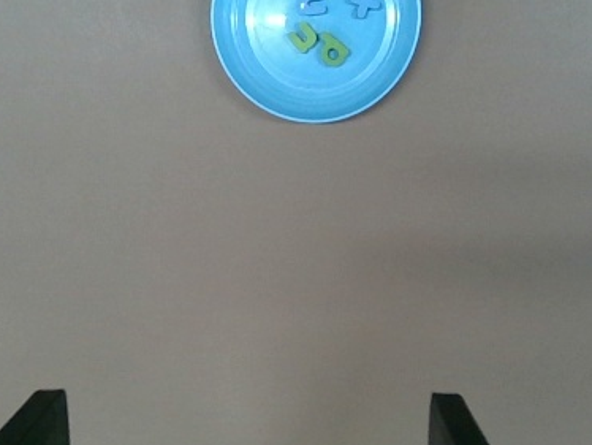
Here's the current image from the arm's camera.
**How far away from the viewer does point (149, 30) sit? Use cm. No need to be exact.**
It's 61 centimeters away.

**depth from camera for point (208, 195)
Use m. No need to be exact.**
About 0.64 meters.

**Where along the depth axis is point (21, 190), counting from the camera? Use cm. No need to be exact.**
I'd estimate 65 centimeters.

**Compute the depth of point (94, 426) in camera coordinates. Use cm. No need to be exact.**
71 centimeters from the camera.

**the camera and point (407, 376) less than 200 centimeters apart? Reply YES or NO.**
YES

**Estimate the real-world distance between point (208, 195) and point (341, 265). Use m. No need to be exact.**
My estimate is 0.16 meters.

